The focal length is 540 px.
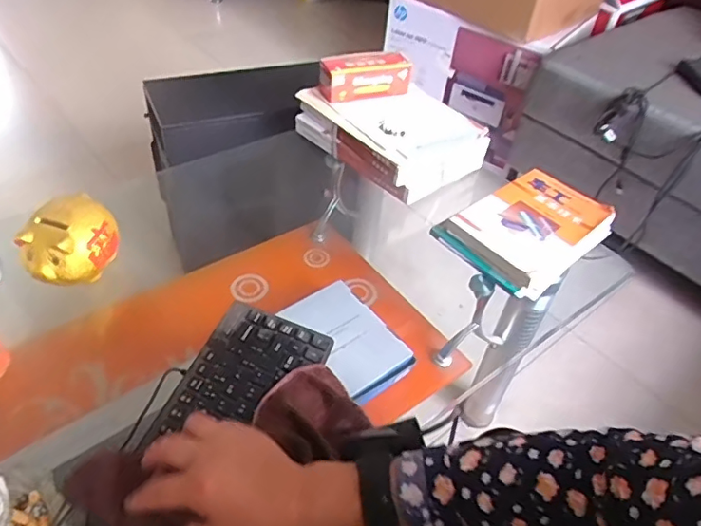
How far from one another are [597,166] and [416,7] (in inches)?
30.99

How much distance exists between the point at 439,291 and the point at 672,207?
58.2 cm

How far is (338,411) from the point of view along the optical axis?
563 millimetres

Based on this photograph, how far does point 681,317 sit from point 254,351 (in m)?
1.206

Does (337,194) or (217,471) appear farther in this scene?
(337,194)

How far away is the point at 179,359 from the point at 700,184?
1.182 meters

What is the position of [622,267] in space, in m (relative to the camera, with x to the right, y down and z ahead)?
(0.689, 0.011, 1.373)

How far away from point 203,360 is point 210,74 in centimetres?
69.2

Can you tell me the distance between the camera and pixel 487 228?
0.773 m

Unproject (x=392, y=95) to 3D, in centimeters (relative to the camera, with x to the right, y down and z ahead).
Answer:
(7.6, -30.0, 97.0)

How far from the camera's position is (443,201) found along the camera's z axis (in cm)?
101.0

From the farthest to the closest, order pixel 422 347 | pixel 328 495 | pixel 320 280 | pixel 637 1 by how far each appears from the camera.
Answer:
pixel 637 1
pixel 320 280
pixel 422 347
pixel 328 495

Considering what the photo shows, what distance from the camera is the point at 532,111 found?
1.562 meters

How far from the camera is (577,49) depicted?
160.6 cm

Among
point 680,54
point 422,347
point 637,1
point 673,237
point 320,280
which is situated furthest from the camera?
point 637,1

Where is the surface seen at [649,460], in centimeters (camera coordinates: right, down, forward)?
(17.8, 11.8, 32.4)

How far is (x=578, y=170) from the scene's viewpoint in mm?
1487

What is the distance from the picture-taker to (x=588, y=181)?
1.466 m

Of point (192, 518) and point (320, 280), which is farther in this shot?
point (320, 280)

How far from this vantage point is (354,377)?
778 millimetres

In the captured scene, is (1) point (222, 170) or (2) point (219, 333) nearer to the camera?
(2) point (219, 333)

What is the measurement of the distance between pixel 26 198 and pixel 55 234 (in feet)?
4.432

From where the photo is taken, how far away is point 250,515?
1.273 feet
